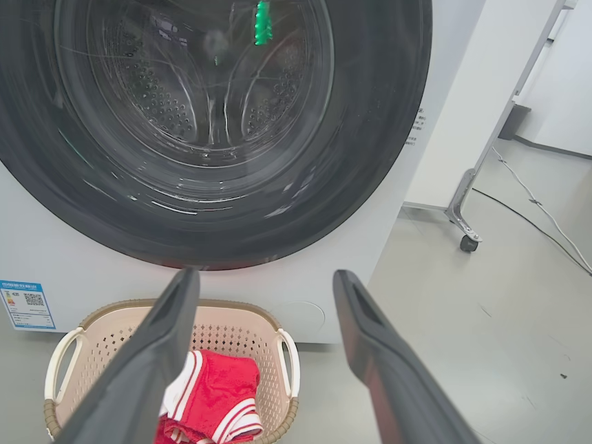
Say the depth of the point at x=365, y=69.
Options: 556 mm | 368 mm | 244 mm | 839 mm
368 mm

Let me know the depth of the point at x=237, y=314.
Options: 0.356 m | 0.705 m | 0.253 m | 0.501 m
0.501 m

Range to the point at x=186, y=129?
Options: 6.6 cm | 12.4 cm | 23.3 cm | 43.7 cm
43.7 cm

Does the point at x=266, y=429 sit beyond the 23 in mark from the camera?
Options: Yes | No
No

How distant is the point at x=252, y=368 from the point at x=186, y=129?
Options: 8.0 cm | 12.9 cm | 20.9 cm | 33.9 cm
33.9 cm

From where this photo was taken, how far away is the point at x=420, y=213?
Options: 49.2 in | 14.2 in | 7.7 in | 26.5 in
49.2 in

